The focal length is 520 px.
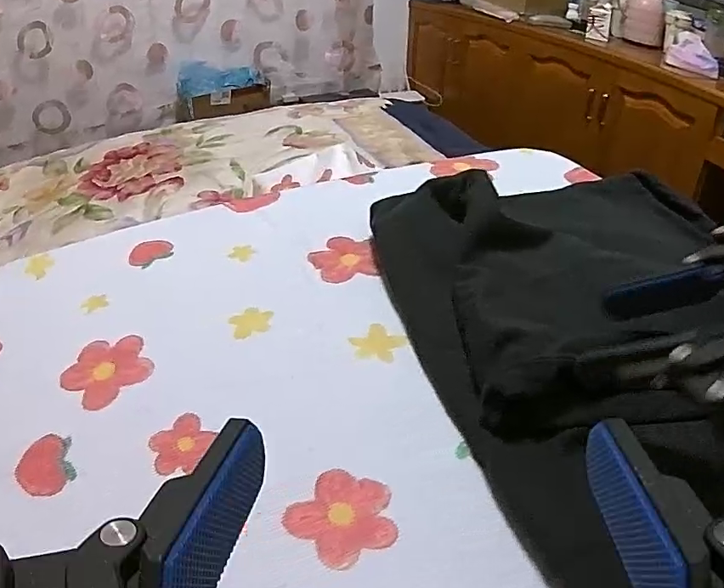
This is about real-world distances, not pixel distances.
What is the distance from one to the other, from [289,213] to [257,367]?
6.15 inches

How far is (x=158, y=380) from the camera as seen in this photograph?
10.25 inches

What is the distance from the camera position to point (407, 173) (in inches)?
17.43

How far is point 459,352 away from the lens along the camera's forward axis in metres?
0.27

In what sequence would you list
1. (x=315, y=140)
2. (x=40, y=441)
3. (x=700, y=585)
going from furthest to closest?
1. (x=315, y=140)
2. (x=40, y=441)
3. (x=700, y=585)

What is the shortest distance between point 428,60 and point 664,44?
101.6 centimetres

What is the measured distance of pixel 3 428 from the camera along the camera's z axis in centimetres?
22.6

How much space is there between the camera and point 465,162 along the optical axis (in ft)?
1.54

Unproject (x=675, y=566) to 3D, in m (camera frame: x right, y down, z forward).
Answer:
(0.047, 0.042, 0.062)

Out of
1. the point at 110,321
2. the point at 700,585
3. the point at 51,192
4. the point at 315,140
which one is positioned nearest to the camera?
the point at 700,585

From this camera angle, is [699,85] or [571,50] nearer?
[699,85]

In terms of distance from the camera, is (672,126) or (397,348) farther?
(672,126)

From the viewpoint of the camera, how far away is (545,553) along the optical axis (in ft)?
0.59

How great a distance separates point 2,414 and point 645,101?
4.926 feet

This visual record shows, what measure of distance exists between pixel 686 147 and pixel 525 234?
118.4 centimetres

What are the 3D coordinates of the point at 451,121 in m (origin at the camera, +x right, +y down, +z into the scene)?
(0.357, -0.713, 2.067)

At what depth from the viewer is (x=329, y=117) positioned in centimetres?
137.1

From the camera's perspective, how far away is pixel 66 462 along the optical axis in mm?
215

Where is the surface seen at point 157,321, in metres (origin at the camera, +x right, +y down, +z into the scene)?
(-0.122, 0.016, 0.297)

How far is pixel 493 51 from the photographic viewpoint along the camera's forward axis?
67.65 inches

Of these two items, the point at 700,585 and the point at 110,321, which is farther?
the point at 110,321

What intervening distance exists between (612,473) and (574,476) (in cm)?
11.9

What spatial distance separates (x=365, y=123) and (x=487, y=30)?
2.510 feet
